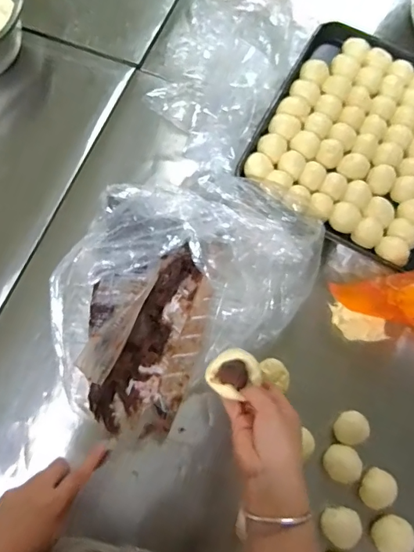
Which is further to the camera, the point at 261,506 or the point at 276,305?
the point at 276,305

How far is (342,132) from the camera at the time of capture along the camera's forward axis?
0.801 metres

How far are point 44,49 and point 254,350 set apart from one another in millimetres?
778

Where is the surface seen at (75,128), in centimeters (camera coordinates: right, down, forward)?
(-25.6, -28.4, 84.7)

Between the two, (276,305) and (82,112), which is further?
(82,112)

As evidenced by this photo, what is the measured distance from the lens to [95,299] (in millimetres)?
688

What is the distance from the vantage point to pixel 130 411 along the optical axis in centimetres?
66.1

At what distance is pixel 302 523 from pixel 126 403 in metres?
0.348

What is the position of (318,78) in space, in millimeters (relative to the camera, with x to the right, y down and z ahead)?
(198, -354, 827)

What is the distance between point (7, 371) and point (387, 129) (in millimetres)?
765

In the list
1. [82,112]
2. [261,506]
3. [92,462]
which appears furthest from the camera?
[82,112]

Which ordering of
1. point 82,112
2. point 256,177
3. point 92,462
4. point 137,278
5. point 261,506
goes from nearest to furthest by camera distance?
point 261,506 < point 92,462 < point 137,278 < point 256,177 < point 82,112

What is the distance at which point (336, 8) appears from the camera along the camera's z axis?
1262mm

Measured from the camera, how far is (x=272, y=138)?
777mm

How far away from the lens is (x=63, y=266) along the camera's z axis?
0.638 meters

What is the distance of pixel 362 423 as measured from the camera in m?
0.657

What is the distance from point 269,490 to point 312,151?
1.881 feet

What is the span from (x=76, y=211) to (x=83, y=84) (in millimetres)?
259

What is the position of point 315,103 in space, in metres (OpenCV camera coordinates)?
(0.190, -0.306, 0.814)

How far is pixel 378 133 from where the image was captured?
2.635 feet

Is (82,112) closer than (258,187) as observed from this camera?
No

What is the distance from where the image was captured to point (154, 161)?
82.8cm

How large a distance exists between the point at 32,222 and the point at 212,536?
2.019ft
